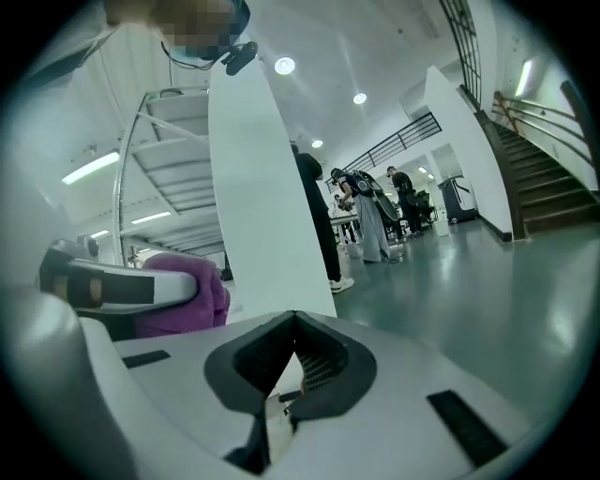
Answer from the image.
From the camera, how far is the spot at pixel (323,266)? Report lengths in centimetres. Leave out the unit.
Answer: 41.7
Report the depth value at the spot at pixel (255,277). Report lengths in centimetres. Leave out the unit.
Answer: 33.4
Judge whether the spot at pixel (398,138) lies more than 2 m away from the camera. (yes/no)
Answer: yes
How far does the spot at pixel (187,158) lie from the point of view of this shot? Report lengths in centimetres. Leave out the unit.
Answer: 61.8
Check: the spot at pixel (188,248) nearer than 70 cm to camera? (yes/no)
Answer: no
